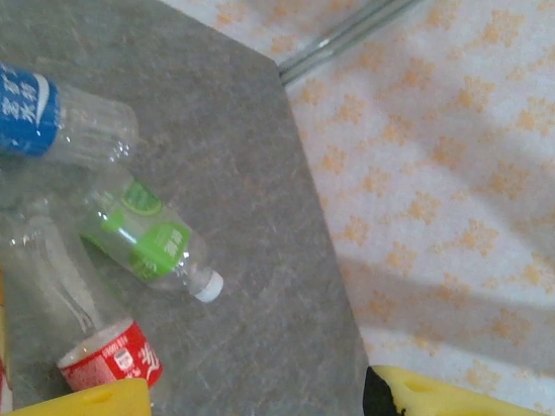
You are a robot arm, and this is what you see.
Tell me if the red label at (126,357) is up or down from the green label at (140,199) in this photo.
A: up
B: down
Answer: B
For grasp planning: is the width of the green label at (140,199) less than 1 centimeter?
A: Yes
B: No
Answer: B
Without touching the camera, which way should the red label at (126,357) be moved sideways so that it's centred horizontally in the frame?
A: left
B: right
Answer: B
